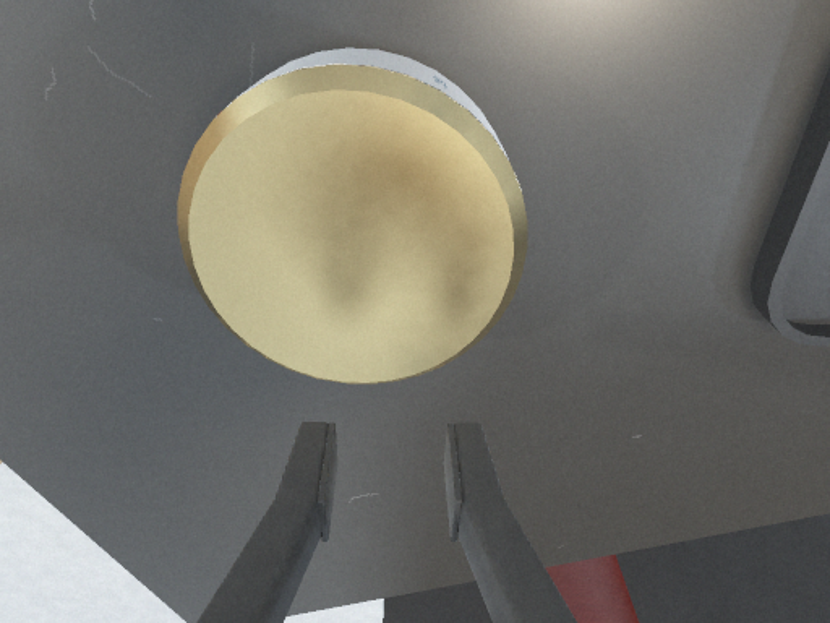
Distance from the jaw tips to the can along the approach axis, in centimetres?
3.1 cm

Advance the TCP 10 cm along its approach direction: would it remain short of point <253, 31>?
Nope

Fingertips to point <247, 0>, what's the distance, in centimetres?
11.1 cm

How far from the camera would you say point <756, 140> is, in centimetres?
14.5 cm

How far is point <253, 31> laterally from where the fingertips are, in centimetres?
Left 3.3 cm

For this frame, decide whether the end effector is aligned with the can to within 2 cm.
Nope

